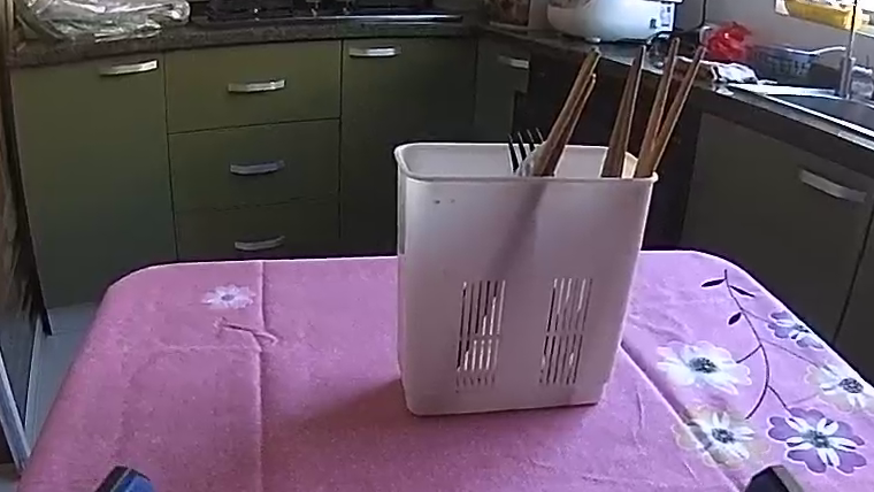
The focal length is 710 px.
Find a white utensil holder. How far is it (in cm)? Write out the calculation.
Pixel: (515, 270)
Opposite edges: (398, 279), (633, 276)
Apparent size = √((633 - 398)² + (279 - 276)²) = 235 px
Real size ≈ 13.7 cm
Distance = focal length · real size / apparent size = 710 · 13.7 / 235 = 41.4 cm
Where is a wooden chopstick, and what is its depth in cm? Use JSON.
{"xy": [625, 115], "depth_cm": 41.7}
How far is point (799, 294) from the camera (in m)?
1.064
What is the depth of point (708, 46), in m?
1.618
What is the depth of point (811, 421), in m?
0.438
